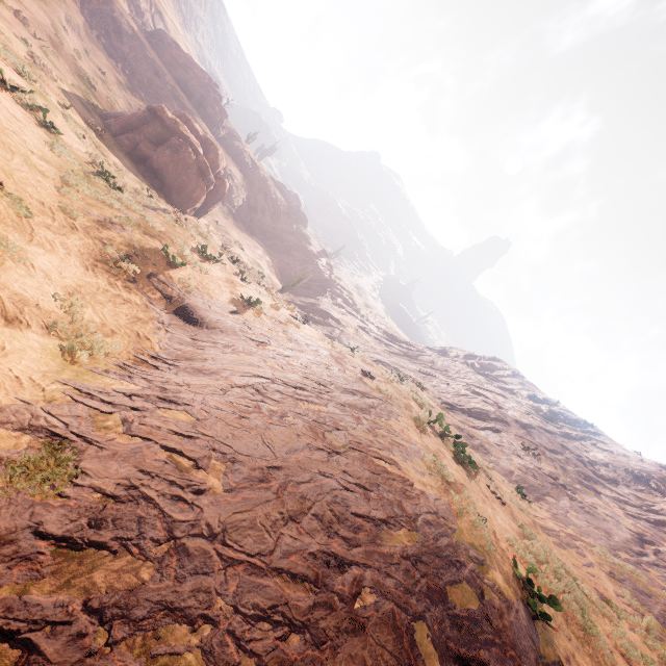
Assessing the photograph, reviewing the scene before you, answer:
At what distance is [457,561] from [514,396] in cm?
4258

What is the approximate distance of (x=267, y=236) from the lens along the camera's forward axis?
2137 inches

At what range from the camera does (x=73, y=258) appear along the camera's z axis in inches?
291

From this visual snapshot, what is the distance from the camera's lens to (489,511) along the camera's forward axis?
24.2 ft

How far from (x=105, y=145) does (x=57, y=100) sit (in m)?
2.71

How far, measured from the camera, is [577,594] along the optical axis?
285 inches

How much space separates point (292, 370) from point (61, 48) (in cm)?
3153

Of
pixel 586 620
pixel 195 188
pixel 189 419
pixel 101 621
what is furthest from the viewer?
pixel 195 188

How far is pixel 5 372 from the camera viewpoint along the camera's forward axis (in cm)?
425

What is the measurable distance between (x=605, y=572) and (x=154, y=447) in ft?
46.4

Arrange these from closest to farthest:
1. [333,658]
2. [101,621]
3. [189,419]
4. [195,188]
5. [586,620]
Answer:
[101,621] < [333,658] < [189,419] < [586,620] < [195,188]

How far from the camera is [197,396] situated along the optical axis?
18.6ft

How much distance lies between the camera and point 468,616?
167 inches

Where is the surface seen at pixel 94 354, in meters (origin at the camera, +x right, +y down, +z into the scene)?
(-4.14, 0.37, 5.77)

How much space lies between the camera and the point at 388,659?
11.4ft

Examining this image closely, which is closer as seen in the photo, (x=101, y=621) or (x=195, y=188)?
(x=101, y=621)

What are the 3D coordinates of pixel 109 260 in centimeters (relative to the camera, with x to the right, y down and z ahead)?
(-556, -180, 829)

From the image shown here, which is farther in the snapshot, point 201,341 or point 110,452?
point 201,341

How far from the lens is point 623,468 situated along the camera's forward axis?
28.2 m

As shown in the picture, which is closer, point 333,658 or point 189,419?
point 333,658

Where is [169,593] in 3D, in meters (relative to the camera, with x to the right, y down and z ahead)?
(-1.46, 2.33, 2.97)

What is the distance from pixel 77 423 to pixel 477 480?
30.1 feet

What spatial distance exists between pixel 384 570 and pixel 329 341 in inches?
383
